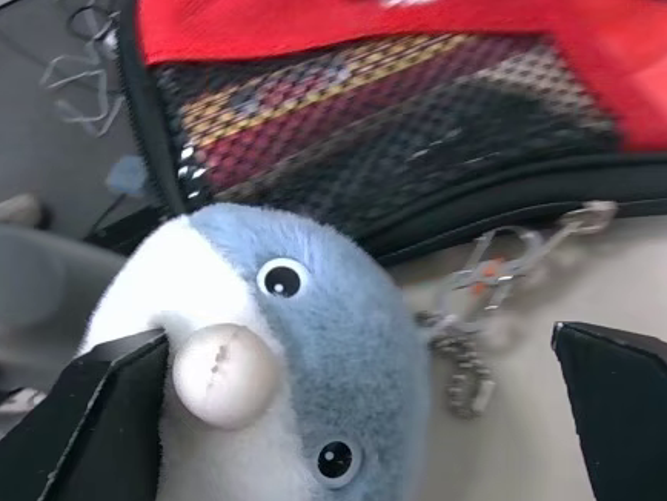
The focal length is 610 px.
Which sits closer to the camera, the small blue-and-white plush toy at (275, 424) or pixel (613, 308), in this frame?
The small blue-and-white plush toy at (275, 424)

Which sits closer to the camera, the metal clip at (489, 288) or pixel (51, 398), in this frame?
Pixel (51, 398)

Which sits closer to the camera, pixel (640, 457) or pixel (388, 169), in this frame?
Pixel (640, 457)

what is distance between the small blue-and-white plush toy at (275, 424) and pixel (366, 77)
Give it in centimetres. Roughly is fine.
11 centimetres

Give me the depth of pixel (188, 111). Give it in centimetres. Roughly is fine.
17 centimetres

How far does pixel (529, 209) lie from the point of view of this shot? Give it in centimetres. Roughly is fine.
16 centimetres

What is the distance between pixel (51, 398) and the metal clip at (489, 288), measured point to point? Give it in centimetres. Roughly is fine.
11 centimetres

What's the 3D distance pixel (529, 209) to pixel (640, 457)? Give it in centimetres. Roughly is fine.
9 centimetres

